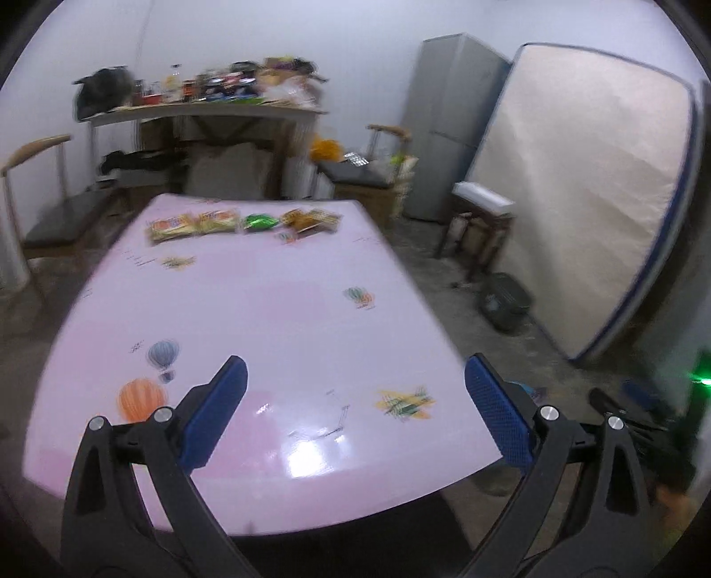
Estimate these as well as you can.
[INFO] the spot at column 524, row 279 camera range: 4.8 ft
[INFO] the spot at column 489, row 496 camera range: 1.8 ft
[INFO] the spot at column 257, row 127 camera range: 5.4 ft
[INFO] the spot at column 516, row 441 camera range: 0.2 ft
[INFO] the spot at column 283, row 286 camera range: 1.3 ft
